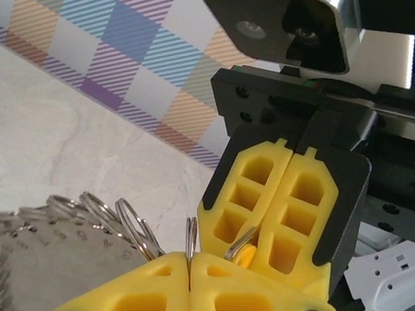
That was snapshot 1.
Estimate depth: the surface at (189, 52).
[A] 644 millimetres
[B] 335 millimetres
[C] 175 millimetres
[A] 644 millimetres
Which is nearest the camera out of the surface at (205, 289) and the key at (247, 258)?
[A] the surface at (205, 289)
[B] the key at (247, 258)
[A] the surface at (205, 289)
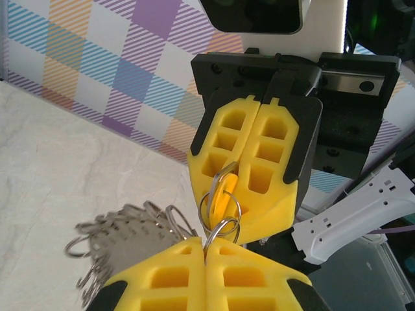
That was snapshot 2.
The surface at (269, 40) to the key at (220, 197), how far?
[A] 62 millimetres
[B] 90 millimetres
[B] 90 millimetres
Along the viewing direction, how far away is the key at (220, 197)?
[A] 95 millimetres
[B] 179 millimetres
[A] 95 millimetres
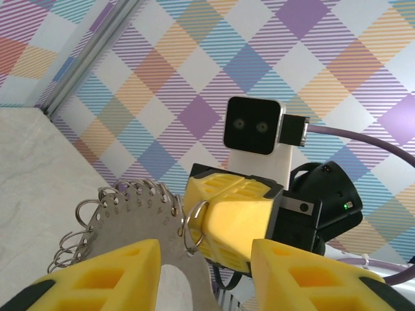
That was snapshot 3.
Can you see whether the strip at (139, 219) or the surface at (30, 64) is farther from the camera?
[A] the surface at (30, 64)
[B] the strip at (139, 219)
[A] the surface at (30, 64)
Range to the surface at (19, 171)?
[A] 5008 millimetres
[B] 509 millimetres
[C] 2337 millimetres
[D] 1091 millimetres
[B] 509 millimetres
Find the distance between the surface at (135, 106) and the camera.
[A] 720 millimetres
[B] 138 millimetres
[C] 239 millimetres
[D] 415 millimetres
[A] 720 millimetres
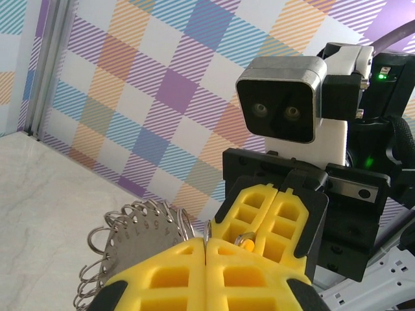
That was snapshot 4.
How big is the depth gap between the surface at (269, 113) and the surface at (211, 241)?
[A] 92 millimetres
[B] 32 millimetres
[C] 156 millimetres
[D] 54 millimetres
[D] 54 millimetres
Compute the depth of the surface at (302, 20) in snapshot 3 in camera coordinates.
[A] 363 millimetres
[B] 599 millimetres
[B] 599 millimetres
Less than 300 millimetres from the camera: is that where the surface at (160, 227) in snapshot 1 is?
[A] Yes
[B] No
[B] No
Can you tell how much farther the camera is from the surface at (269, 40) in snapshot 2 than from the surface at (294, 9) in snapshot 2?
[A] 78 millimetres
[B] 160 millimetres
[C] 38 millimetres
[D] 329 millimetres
[C] 38 millimetres
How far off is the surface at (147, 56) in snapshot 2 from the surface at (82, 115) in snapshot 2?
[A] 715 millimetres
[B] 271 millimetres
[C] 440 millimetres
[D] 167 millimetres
[B] 271 millimetres
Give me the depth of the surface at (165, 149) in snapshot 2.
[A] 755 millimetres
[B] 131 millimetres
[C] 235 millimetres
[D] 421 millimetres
[A] 755 millimetres
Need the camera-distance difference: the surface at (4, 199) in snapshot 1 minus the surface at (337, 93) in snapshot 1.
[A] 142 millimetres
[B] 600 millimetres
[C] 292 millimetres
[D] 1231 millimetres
[C] 292 millimetres
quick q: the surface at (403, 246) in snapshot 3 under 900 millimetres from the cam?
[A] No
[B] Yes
[B] Yes
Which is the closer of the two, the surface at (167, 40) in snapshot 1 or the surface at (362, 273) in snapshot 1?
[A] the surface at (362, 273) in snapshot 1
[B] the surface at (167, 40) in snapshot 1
[A] the surface at (362, 273) in snapshot 1
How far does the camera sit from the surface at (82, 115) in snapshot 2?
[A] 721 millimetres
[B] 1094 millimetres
[A] 721 millimetres
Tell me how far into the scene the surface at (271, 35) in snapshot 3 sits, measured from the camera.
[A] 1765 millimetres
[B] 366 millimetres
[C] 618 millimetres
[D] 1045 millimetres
[C] 618 millimetres
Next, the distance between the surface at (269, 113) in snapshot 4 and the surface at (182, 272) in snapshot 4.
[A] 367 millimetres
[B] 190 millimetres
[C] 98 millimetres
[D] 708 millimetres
[C] 98 millimetres
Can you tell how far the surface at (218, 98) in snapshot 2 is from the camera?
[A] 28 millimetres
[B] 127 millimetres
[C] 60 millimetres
[B] 127 millimetres
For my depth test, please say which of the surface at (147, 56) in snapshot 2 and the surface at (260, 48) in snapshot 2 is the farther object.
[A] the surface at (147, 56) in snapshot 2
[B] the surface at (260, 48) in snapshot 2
[A] the surface at (147, 56) in snapshot 2
